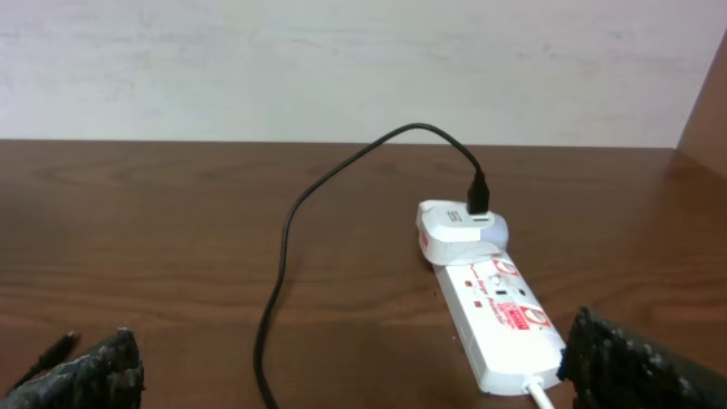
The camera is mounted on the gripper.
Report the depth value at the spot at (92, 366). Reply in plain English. I'd say 7.7 cm.
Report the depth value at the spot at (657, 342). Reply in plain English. I'd say 32.5 cm.
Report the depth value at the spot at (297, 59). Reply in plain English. I'd say 55.4 cm.
